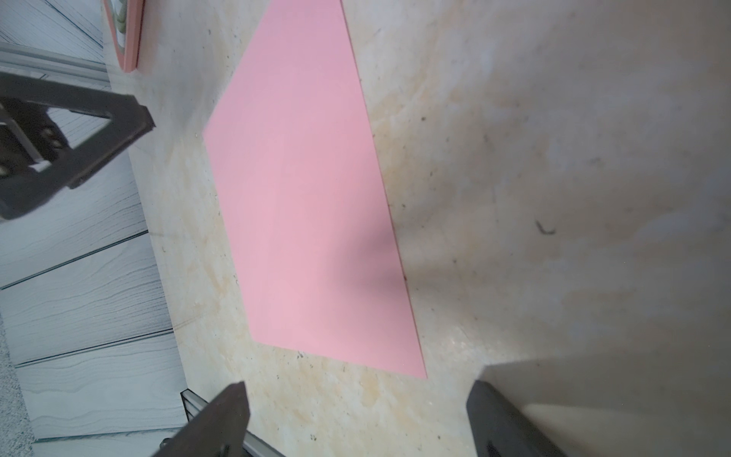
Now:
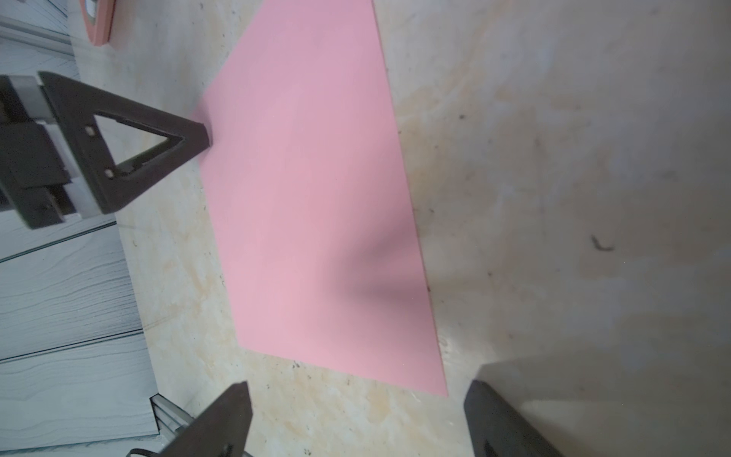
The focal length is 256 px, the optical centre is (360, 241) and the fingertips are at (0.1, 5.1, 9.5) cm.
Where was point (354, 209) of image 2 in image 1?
[341, 208]
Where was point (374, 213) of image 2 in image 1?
[358, 210]
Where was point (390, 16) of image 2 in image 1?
[361, 32]
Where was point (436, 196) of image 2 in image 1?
[407, 192]
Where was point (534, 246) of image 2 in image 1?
[489, 234]
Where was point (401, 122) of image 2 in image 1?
[374, 127]
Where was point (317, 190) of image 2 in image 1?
[310, 193]
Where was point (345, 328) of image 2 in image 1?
[339, 319]
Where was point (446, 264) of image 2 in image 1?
[418, 254]
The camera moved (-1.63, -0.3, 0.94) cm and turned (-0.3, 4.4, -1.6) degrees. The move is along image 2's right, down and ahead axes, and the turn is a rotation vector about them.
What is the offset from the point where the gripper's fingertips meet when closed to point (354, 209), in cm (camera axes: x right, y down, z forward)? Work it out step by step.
Same point in image 1: (341, 208)
Lens distortion: small
Without the rotation = (341, 208) rotated by (0.3, -4.4, 1.6) degrees = (322, 206)
Shift in x = 322 − 354 = -32 px
Pixels from centre = 322 − 360 = -38 px
Depth = (focal length × move right − pixels from centre × move ahead) / shift = (256 × (-1.63) − (-38) × 0.94) / (-32) = (-417.28 − (-35.72)) / (-32) = -381.56 / (-32) = 11.9 cm
Right of the camera = (x − centre x) × depth / focal length = (354 − 360) × 11.9 / 256 = -0.3 cm
Down from the camera = (y − centre y) × depth / focal length = (209 − 241) × 11.9 / 256 = -1.5 cm
From the fingertips = (right, down, depth) − fingertips = (-0.3, -1.5, 11.9) − (0.1, 5.1, 9.5) = (-0.4, -6.6, 2.4) cm
Is that point where the fingertips would close? no
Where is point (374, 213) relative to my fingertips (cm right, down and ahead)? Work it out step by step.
Same point in image 1: (358, 210)
Lens distortion: small
Without the rotation = (358, 210) rotated by (0.3, -4.4, 1.6) degrees = (339, 208)
Shift in x = 339 − 374 = -35 px
Pixels from centre = 339 − 360 = -21 px
Depth = (focal length × move right − pixels from centre × move ahead) / shift = (256 × (-1.63) − (-21) × 0.94) / (-35) = (-417.28 − (-19.74)) / (-35) = -397.54 / (-35) = 11.4 cm
Right of the camera = (x − centre x) × depth / focal length = (374 − 360) × 11.4 / 256 = 0.6 cm
Down from the camera = (y − centre y) × depth / focal length = (213 − 241) × 11.4 / 256 = -1.2 cm
From the fingertips = (right, down, depth) − fingertips = (0.6, -1.2, 11.4) − (0.1, 5.1, 9.5) = (0.5, -6.3, 1.9) cm
Is that point where the fingertips would close? no
